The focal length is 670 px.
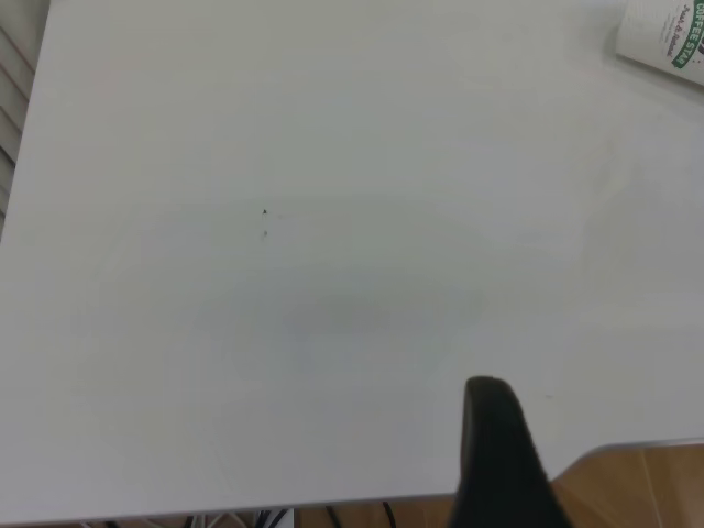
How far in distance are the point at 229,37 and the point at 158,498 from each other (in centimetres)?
42.0

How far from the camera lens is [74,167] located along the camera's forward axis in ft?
1.90

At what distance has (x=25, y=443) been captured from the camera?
473mm

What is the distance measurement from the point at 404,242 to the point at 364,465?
17.7 cm

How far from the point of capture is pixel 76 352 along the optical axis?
0.50m

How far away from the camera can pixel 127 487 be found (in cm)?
45.7

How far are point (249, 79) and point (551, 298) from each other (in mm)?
334

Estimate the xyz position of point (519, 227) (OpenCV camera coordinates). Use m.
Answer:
(0.128, -0.036, 0.538)

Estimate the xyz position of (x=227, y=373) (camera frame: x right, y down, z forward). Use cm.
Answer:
(-9.6, 7.4, 49.0)

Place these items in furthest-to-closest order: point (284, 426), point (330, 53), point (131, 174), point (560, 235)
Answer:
point (330, 53) → point (131, 174) → point (560, 235) → point (284, 426)

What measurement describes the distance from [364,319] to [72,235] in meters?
0.25

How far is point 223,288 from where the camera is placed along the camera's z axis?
20.55 inches

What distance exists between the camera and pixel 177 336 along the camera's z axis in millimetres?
505

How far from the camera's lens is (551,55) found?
621 millimetres

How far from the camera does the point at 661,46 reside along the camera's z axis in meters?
0.57

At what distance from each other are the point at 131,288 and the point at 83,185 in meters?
0.11

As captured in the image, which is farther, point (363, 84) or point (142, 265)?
point (363, 84)

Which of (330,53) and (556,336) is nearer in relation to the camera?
(556,336)

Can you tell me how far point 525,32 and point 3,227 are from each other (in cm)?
49.3

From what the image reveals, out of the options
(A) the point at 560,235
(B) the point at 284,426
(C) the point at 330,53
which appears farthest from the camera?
(C) the point at 330,53

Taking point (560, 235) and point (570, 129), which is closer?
point (560, 235)

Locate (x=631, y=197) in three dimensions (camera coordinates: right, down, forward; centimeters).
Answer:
(21.9, -6.0, 54.7)

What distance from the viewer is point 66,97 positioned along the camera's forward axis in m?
0.62
